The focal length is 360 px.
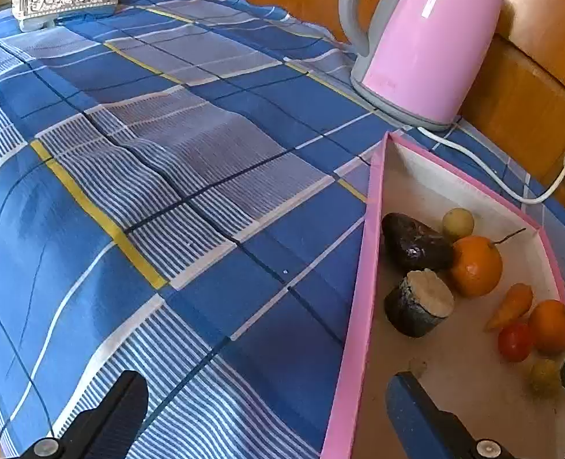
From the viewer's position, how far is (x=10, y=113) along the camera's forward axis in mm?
229

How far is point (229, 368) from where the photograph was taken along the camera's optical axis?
144 millimetres

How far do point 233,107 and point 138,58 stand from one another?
6.14 inches

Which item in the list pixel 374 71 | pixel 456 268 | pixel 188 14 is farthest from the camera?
pixel 188 14

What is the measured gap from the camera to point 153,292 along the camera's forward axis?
6.31 inches

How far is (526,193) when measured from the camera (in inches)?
16.08

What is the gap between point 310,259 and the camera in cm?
20.0

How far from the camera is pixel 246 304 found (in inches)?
6.60

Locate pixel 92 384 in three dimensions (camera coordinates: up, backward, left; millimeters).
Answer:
(-70, -136, 89)

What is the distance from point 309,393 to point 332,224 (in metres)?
0.113

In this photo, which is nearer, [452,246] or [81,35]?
[452,246]

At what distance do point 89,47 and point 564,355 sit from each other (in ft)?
1.907

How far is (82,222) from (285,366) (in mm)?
134

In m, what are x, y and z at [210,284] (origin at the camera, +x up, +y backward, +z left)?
(-0.027, -0.170, 0.036)

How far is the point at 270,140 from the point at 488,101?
0.424 m

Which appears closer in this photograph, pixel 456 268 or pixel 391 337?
pixel 391 337

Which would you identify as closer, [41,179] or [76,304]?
[76,304]

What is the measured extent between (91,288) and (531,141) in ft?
2.008

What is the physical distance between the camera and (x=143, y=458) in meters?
0.127

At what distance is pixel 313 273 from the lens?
0.636 ft

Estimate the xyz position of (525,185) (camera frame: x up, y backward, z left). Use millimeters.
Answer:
(77, -425, -352)

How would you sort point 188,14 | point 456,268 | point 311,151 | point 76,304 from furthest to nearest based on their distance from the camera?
point 188,14 > point 311,151 > point 456,268 > point 76,304

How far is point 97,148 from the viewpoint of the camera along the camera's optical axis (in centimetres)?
21.8
